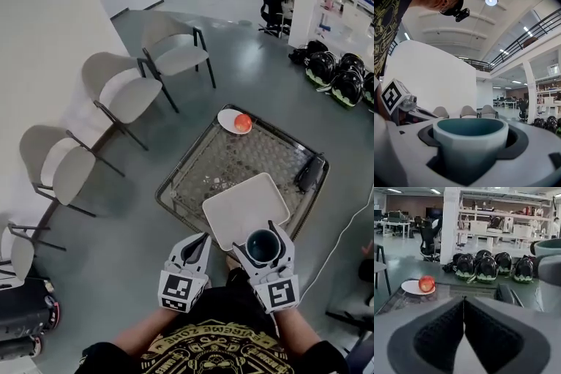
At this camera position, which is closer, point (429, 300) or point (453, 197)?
point (429, 300)

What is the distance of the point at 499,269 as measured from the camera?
2.422 metres

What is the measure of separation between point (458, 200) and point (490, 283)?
1581 millimetres

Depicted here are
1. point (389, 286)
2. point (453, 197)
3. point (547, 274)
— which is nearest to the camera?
point (547, 274)

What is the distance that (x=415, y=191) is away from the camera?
14.858 ft

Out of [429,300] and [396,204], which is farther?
[396,204]

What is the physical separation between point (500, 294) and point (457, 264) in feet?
4.960

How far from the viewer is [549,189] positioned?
3731mm

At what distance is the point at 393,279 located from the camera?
6.747ft

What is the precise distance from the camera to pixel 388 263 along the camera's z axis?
256.8 centimetres

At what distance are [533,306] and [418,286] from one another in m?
1.542

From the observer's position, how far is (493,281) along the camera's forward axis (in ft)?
7.390

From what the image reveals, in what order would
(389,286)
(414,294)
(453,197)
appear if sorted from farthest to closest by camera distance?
(453,197) > (389,286) > (414,294)

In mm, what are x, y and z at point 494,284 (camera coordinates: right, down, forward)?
(431, 72, 2206)

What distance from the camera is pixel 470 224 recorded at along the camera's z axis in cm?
234.4

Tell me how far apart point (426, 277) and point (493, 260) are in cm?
158.9

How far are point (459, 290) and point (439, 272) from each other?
179.8 centimetres

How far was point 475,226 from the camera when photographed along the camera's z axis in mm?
2360

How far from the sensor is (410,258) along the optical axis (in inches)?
116.24

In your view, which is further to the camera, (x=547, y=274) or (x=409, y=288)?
(x=409, y=288)

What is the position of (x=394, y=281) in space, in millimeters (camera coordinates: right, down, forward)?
(-1136, 61, 2007)

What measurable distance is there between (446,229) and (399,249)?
6.853ft

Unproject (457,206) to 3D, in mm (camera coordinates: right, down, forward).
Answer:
(-184, -1323, 2159)
